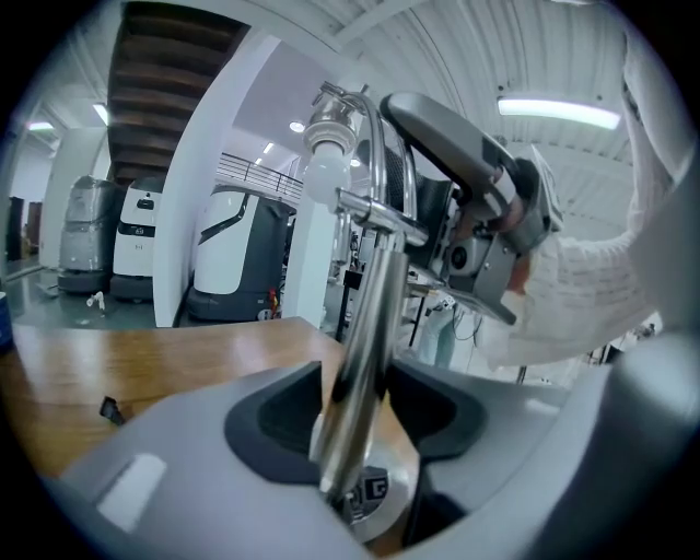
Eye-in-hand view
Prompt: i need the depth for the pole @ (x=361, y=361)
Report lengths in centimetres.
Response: 7.5 centimeters.

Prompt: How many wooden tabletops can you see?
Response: There is one wooden tabletop.

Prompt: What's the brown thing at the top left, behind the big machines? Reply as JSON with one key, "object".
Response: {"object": "staircase"}

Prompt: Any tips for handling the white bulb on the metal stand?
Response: Grip it gently and don't squeeze or knock it, since it may be fragile glass.

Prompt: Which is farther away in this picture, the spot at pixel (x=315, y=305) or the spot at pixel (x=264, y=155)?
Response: The spot at pixel (x=264, y=155).

